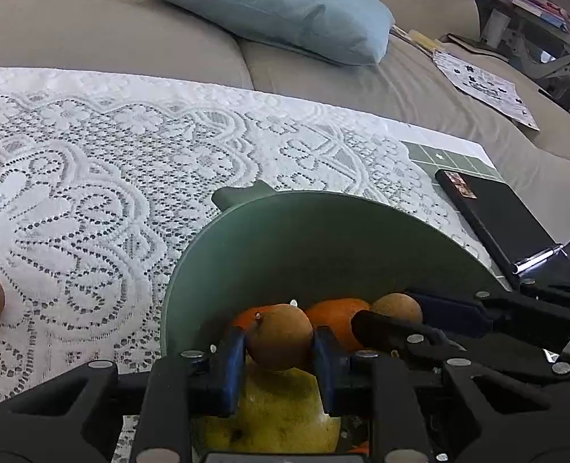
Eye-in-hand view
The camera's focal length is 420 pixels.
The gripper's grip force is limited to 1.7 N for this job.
Less than 0.13 metres between the lens and the worktop at x=55, y=153? Reply YES or NO.

NO

How far into the scene is the spot at pixel x=2, y=348, counting from the camera?

Around 0.185 metres

Looking at this photo, is the spot at pixel x=84, y=317 or the spot at pixel x=183, y=14 farther from where the picture was taken?

The spot at pixel x=183, y=14

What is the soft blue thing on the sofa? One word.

Cushion

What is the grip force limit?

The grip force limit is 1.7 N.

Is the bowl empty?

No, there are several round items in the bowl.

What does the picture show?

A black gripper is at a green bowl of round, fruit-like items on a table with a white lace-patterned cover, with a sofa behind it.

